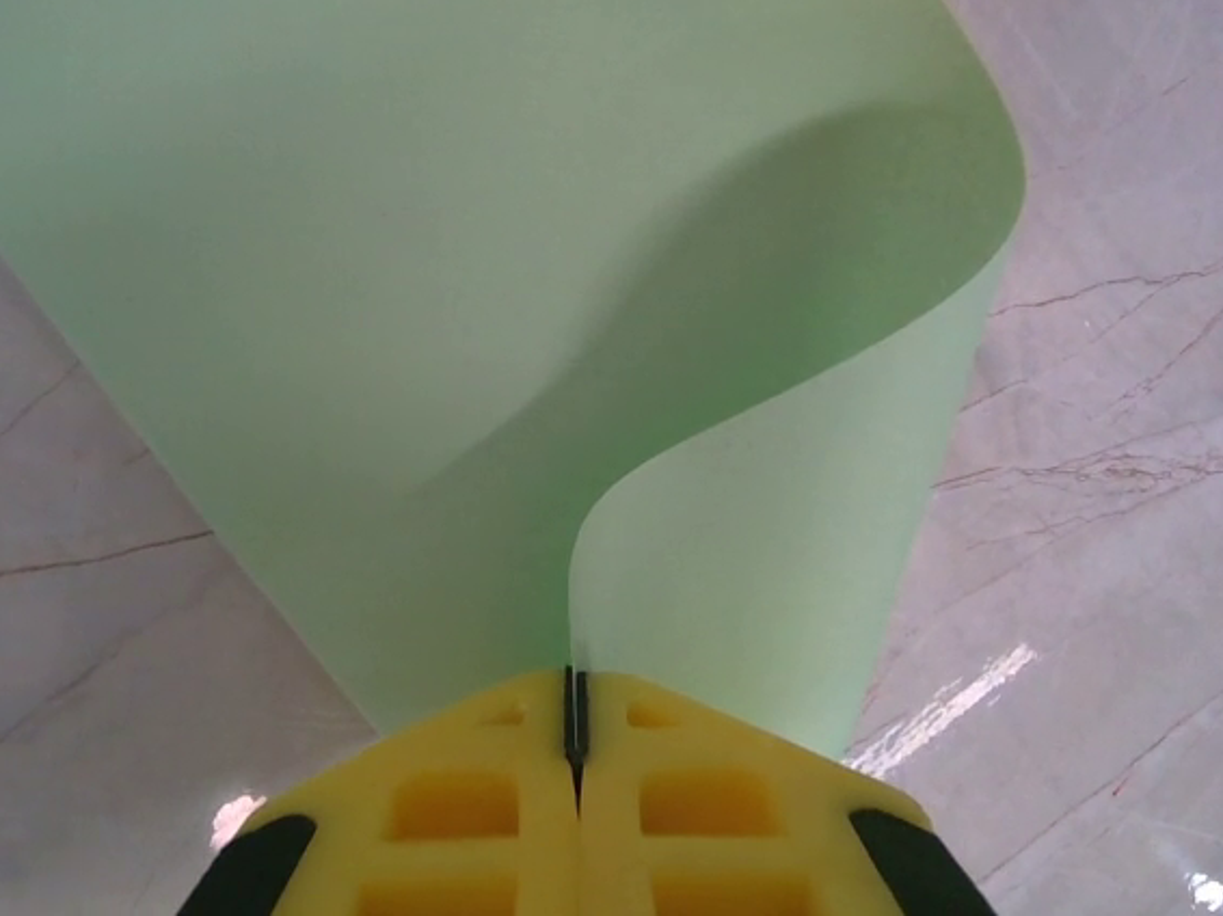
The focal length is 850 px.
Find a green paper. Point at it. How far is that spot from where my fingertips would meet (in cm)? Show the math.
Where the fingertips would meet: at (578, 721), depth ≈ 9.3 cm
Green paper: at (480, 223), depth ≈ 9.2 cm
Forward = object depth − fingertip depth = 9.2 − 9.3 = -0.1 cm
Right of the fingertips ≈ -1.1 cm
Down from the fingertips ≈ -5.4 cm
Total distance = √(forward² + right² + down²) = √((-0.1)² + (-1.1)² + (-5.4)²) = 5.5 cm
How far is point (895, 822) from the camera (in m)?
0.061
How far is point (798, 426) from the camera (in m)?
0.110
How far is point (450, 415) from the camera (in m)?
0.095
